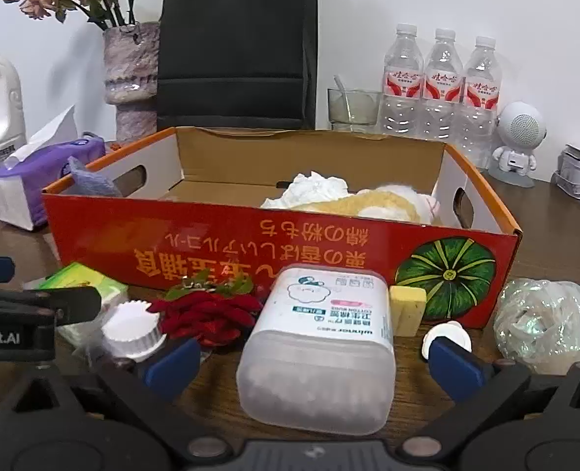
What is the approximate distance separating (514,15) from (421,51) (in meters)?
0.183

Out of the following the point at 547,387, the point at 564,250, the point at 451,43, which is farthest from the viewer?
the point at 451,43

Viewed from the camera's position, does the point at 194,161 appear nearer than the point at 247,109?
Yes

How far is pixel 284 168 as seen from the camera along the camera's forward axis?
0.422 meters

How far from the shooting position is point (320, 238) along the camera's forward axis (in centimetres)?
20.0

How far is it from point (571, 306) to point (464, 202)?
16.4cm

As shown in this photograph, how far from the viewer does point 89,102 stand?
29.54 inches

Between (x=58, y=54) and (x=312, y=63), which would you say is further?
(x=58, y=54)

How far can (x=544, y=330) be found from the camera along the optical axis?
0.146 m

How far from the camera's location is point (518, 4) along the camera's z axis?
429 mm

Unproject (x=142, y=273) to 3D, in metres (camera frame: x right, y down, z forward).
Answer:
(-0.104, 0.025, 0.241)

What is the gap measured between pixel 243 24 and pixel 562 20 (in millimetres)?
531

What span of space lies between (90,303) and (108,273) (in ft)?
0.269

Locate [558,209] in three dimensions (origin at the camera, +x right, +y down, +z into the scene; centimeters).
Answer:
(37.6, -4.1, 41.5)

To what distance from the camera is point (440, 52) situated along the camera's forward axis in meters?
0.489

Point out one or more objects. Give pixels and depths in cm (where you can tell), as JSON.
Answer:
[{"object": "small white lid", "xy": [450, 334]}, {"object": "crumpled clear bag", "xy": [546, 324]}, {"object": "cotton-swab tub", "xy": [320, 351], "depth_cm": 14.6}, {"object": "ribbed white cap", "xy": [134, 331], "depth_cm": 18.7}, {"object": "yellow sponge", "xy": [407, 307], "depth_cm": 19.4}]

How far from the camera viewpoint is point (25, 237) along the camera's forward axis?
32.4 centimetres

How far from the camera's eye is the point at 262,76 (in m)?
0.510
